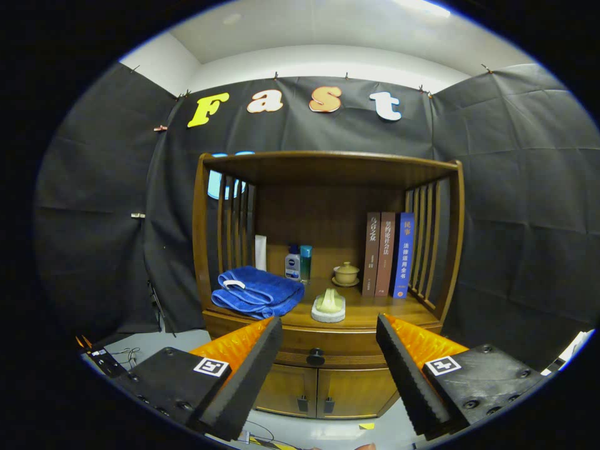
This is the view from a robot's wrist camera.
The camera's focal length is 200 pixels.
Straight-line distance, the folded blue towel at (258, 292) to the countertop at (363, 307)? As the crow flies, the folded blue towel at (258, 292) to the countertop at (363, 307) is 25 cm.
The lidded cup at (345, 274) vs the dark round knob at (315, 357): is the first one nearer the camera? No
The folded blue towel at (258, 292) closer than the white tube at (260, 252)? Yes
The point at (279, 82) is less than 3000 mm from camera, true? Yes
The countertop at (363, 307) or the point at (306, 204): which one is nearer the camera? Comparing how far the countertop at (363, 307) and the point at (306, 204) are from the camera, the nearer is the countertop at (363, 307).
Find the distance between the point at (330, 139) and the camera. The range from the camera to the point at (330, 139) is 106 cm.
